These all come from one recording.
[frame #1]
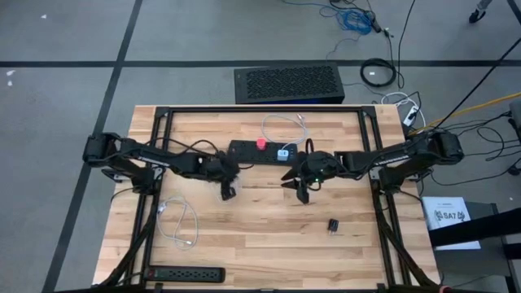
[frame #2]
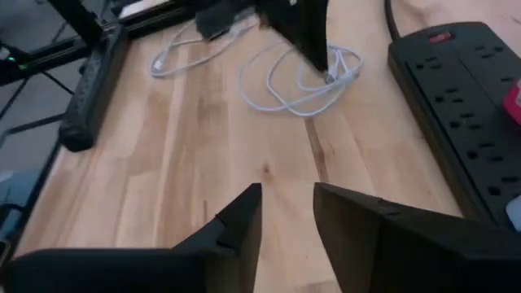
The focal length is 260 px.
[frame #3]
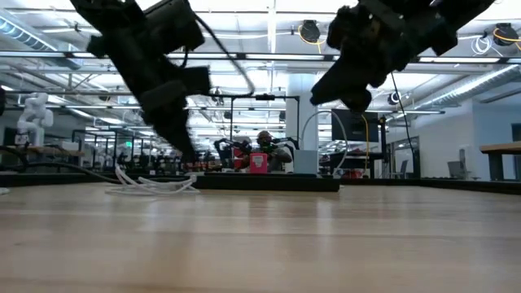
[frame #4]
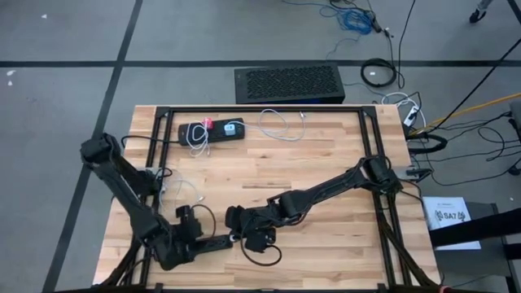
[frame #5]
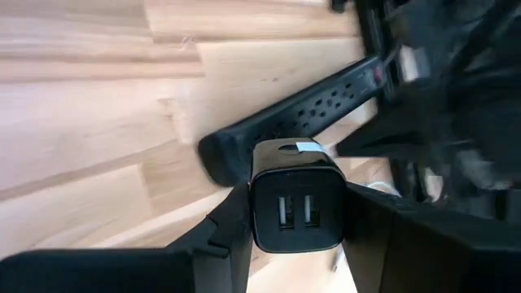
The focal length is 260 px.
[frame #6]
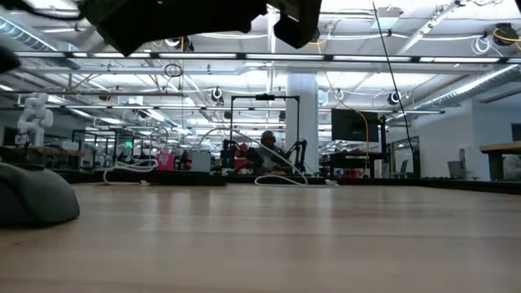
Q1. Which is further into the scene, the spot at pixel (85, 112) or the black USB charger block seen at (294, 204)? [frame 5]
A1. spot at pixel (85, 112)

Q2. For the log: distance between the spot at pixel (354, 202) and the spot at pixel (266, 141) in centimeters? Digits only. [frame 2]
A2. 22.8

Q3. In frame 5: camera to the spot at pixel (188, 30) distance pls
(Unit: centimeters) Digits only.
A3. 23.0

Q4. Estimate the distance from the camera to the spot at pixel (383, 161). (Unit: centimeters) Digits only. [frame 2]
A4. 24.7

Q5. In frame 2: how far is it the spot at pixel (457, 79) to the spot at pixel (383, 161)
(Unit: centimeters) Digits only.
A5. 10.2

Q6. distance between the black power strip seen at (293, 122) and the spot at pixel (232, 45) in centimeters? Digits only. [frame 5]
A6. 9.6

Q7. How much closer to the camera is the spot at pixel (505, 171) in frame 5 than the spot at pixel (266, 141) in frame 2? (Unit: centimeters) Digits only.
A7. 14.8

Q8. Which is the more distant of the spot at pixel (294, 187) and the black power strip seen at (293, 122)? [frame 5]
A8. black power strip seen at (293, 122)

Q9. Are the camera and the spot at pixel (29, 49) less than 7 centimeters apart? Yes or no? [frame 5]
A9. no

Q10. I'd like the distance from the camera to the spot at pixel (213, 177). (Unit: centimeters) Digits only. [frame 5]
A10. 22.8

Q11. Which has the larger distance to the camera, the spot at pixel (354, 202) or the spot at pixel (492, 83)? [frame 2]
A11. spot at pixel (492, 83)

